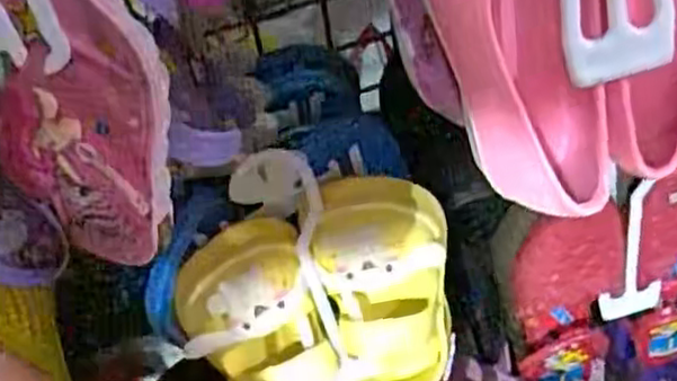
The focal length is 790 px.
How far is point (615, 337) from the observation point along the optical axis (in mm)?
531

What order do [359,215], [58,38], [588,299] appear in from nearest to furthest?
[58,38] < [359,215] < [588,299]

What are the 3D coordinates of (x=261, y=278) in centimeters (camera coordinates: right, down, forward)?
(-4.1, 4.8, 43.2)

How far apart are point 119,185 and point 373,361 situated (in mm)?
207

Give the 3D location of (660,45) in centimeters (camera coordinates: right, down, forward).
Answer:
(11.4, -5.1, 27.8)

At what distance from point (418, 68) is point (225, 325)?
0.602 ft

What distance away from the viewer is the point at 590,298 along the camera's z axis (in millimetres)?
498

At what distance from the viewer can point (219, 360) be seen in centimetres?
47.8

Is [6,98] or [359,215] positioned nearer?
[6,98]

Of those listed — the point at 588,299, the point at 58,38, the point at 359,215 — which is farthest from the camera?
the point at 588,299

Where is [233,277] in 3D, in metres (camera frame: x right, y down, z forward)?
(-0.056, 0.047, 0.431)

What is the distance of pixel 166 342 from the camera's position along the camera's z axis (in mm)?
469

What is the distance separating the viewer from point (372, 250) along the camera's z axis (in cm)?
44.0

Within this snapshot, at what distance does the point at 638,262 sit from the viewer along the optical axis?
1.590 ft

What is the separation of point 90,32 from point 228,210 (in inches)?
6.75

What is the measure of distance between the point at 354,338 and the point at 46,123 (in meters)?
0.22

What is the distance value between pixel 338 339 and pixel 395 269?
57mm

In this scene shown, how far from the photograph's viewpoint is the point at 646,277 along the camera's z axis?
49.5 cm

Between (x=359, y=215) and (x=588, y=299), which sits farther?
(x=588, y=299)

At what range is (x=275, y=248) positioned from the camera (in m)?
0.45

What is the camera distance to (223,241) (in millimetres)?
446
